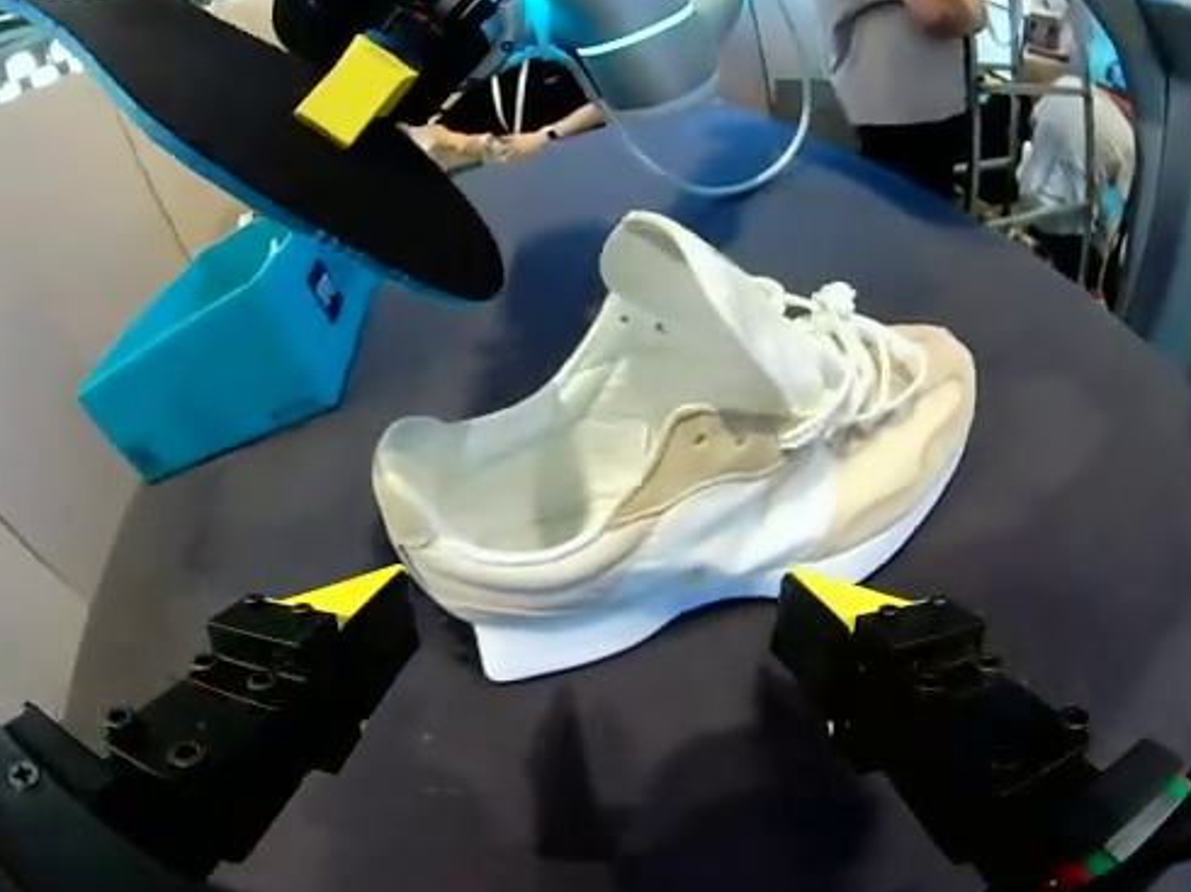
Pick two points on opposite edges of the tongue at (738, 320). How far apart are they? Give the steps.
Real size ≈ 8.6 cm
Edge pixels: (610, 235), (821, 375)
Apparent size = √((821 − 610)² + (375 − 235)²) = 253 px
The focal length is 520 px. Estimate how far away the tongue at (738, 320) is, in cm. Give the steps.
Depth = focal length × real size ÷ apparent size = 520 × 8.6 ÷ 253 = 17.7 cm
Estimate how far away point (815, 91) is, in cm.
128.0
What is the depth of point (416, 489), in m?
0.165
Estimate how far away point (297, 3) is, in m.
0.160
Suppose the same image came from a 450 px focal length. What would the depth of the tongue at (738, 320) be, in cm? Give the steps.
Depth = focal length × real size ÷ apparent size = 450 × 8.6 ÷ 253 = 15.3 cm
